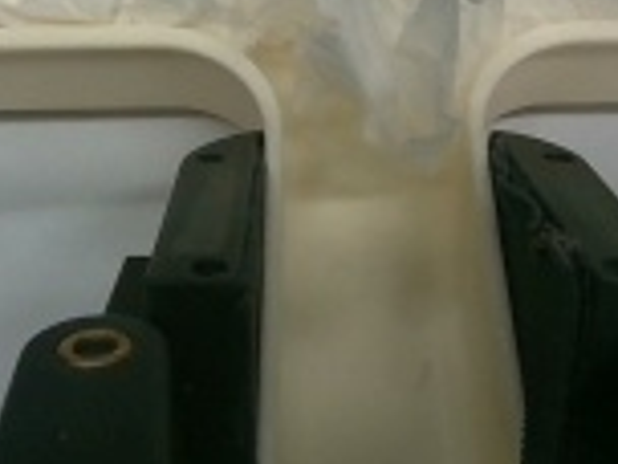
I'd like to know the distance between point (x=241, y=376) and point (x=79, y=413). [cm] Answer: 1.6 centimeters
Depth reading at point (x=128, y=177) in cm? Answer: 11.6 centimeters
Please estimate how far point (x=128, y=177) lies from point (x=107, y=156). [cm] Answer: 0.4 centimeters
distance camera point (x=384, y=181)
[cm] Answer: 10.3 centimeters
Judging from the image, how far is point (x=30, y=282) from point (x=384, y=181) in cm? Answer: 4.8 centimeters
How far into the scene is point (x=107, y=156), counting from the camera in cm? Answer: 11.7 centimeters
Compute the depth of point (x=87, y=242) in camera coordinates. [cm] Answer: 11.2 centimeters
distance camera point (x=79, y=413)
[cm] Answer: 6.1 centimeters
